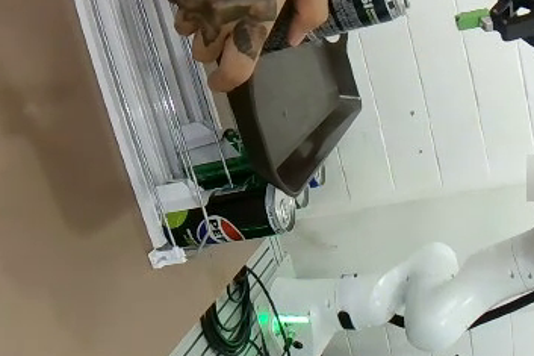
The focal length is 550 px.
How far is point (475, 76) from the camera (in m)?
1.824
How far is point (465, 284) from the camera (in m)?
0.950
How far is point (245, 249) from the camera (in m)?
0.782
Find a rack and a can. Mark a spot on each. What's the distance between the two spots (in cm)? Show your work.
Rack: at (162, 112), depth ≈ 60.6 cm
Can: at (256, 211), depth ≈ 52.7 cm
Gap across the image ≈ 16.2 cm
Depth gap = 60.6 - 52.7 = 7.9 cm
Total distance = sqrt(gap across the image^2 + depth gap^2) = sqrt(16.2^2 + 7.9^2) = 18.0 cm
